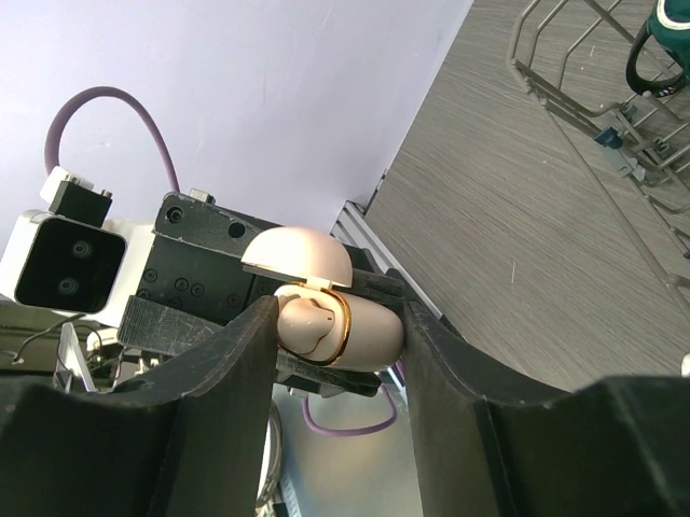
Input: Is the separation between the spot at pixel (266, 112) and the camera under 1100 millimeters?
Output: yes
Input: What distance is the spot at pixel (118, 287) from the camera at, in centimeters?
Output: 21.0 centimeters
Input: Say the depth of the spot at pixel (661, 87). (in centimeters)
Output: 31.9 centimeters
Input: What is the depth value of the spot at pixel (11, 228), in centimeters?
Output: 62.0 centimeters
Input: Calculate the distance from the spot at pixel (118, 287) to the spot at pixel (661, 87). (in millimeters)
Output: 398 millimeters
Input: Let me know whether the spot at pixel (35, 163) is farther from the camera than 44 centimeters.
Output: yes
